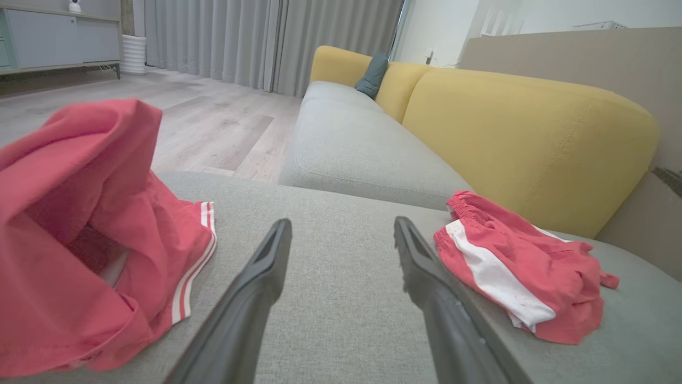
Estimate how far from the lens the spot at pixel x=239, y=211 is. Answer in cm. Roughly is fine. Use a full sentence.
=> The spot at pixel x=239, y=211 lies at roughly 35 cm from the camera.
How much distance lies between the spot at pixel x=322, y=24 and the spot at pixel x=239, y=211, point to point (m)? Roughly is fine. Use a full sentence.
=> The vector from the spot at pixel x=322, y=24 to the spot at pixel x=239, y=211 has a length of 3.60 m.
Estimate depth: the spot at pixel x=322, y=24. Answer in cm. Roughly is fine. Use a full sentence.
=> Seen from the camera, the spot at pixel x=322, y=24 lies at a depth of 317 cm.
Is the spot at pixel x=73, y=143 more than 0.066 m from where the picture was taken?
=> Yes.
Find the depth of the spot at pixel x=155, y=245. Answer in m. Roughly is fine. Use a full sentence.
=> The spot at pixel x=155, y=245 is at a depth of 0.18 m.
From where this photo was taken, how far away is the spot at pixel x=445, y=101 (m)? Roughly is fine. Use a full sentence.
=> Relative to the camera, the spot at pixel x=445, y=101 sits at a depth of 1.14 m.
